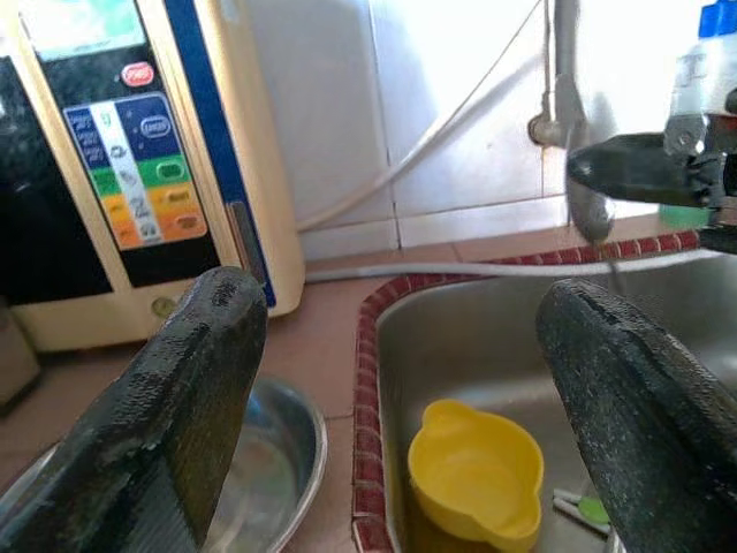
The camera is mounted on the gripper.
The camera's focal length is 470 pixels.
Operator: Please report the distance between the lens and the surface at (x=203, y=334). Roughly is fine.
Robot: 3 in.
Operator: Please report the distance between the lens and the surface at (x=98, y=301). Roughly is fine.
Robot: 14 in.
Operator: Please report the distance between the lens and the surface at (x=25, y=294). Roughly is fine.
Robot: 14 in.
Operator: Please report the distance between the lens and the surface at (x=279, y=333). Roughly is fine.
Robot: 16 in.
